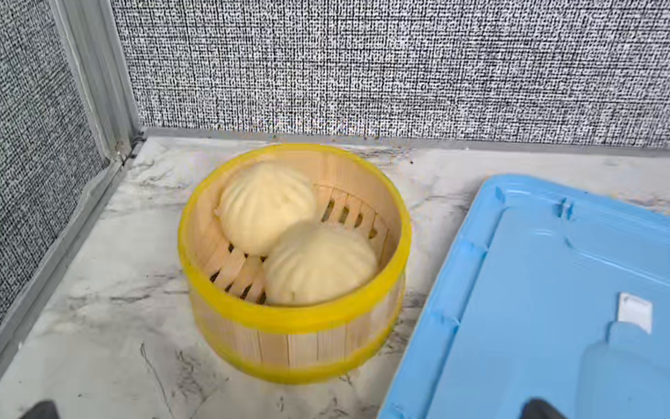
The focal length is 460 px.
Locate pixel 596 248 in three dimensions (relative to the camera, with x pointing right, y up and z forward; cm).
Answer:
(20.2, -2.6, 39.3)

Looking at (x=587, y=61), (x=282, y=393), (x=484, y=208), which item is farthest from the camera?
(x=587, y=61)

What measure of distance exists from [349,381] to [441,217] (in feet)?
0.554

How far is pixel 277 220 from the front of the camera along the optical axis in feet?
1.080

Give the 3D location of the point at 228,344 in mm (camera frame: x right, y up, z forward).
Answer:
(-70, -80, 300)

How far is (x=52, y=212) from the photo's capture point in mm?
449

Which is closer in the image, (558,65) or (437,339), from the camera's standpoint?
(437,339)

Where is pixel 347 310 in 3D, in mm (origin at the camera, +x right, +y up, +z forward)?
(6, -54, 279)

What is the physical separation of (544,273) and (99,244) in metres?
0.360

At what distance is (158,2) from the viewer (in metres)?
0.456

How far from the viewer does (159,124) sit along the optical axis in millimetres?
543

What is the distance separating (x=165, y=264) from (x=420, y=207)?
0.745 feet

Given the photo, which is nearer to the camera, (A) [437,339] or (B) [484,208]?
(A) [437,339]

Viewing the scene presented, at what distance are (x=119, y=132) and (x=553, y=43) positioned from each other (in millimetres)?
484

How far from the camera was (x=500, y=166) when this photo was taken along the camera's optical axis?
0.474 metres

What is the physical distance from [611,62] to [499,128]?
11.8 centimetres

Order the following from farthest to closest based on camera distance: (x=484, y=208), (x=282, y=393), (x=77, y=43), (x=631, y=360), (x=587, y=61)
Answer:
(x=587, y=61)
(x=77, y=43)
(x=484, y=208)
(x=631, y=360)
(x=282, y=393)

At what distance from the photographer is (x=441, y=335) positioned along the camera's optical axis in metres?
0.335

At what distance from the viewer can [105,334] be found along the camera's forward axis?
32.7cm

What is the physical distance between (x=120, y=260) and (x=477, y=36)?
1.295 feet

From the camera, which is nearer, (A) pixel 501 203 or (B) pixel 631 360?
(B) pixel 631 360

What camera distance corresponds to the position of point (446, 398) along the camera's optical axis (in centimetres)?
30.4

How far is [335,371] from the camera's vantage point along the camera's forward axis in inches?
12.19
